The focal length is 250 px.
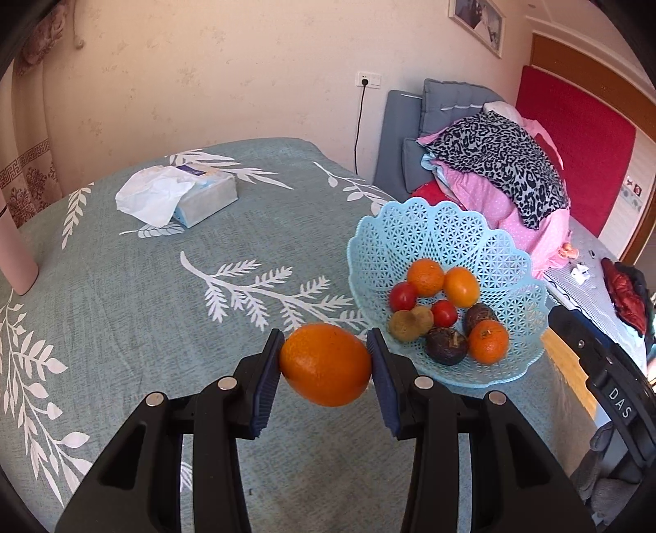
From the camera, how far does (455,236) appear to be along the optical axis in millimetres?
279

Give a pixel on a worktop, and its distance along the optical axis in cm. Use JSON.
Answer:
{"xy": [123, 295], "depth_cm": 20.8}

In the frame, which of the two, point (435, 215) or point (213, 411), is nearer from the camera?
point (213, 411)

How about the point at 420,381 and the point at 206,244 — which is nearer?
the point at 420,381

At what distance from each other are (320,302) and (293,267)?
0.171 feet

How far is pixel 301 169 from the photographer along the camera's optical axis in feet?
1.429

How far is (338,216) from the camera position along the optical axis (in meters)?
0.337

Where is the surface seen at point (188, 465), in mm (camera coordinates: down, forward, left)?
(134, 116, 94)

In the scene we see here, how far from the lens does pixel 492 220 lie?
3.321 feet

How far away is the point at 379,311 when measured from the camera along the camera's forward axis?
0.221m

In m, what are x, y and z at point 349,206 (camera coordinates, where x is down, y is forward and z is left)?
(-0.092, 0.354, -0.034)

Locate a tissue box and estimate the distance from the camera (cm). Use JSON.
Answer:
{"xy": [197, 197], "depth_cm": 27.8}

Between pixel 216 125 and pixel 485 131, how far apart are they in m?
1.424

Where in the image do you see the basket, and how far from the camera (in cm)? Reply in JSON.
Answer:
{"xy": [414, 229], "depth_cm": 28.1}

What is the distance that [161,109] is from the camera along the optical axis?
67.1 cm

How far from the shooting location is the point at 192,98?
720 mm

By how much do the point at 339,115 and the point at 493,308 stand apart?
49.69 inches

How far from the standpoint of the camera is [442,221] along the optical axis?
27.9 cm

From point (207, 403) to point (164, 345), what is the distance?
162 millimetres

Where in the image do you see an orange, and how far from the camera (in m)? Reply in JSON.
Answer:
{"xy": [326, 364], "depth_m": 0.095}

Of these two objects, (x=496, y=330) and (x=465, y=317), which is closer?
(x=496, y=330)
